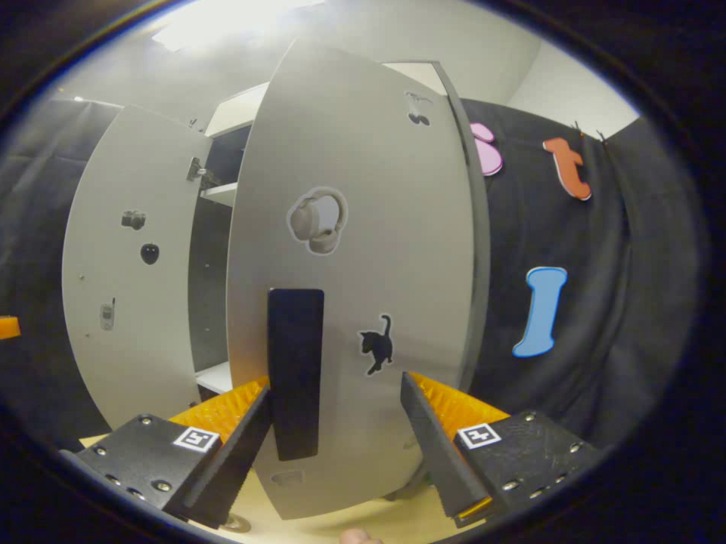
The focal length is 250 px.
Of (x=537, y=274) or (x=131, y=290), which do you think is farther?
(x=537, y=274)

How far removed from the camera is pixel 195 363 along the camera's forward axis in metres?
0.364

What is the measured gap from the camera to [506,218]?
56.0 cm

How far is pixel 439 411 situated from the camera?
0.096m

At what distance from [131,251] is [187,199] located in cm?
15.8

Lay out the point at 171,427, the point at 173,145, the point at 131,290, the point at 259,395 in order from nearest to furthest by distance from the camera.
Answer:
the point at 171,427, the point at 259,395, the point at 131,290, the point at 173,145

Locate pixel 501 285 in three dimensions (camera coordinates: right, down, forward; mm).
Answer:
(368, 37, 565)

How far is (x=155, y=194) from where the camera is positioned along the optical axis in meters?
0.254

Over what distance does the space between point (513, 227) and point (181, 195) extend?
29.89 inches

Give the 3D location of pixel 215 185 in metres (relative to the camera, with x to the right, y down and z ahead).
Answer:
(-0.295, -0.205, 0.397)

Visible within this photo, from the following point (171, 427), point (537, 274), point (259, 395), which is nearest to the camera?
point (171, 427)

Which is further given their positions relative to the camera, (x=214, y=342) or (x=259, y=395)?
(x=214, y=342)

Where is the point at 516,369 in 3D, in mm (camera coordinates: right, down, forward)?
(455, 310, 546)

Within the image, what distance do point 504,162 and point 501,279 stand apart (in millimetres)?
387

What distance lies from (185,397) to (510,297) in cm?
79.0

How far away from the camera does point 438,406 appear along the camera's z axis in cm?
10.1

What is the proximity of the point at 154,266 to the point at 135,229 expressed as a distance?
0.076 metres

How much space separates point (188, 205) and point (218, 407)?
40.7cm

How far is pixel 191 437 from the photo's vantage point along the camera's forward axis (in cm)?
5.1

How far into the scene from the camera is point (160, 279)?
11.26 inches

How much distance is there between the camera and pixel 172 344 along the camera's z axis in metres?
0.303

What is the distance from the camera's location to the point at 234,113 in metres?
0.346

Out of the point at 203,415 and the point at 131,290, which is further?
the point at 131,290
